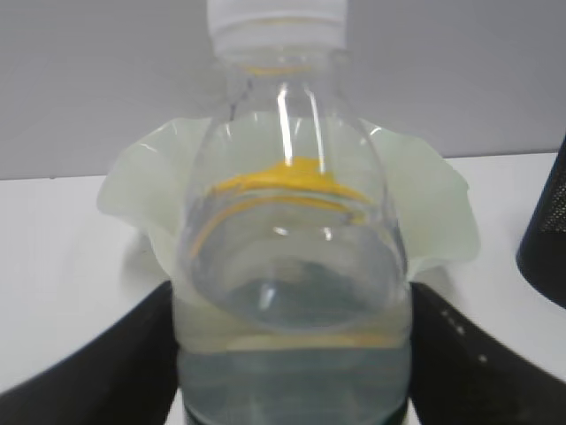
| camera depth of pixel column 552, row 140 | 44.1 cm |
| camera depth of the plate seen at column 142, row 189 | 26.1 cm |
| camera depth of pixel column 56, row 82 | 30.8 cm |
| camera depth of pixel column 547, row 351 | 22.6 cm |
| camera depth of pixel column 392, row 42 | 35.0 cm |
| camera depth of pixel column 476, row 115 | 40.6 cm |
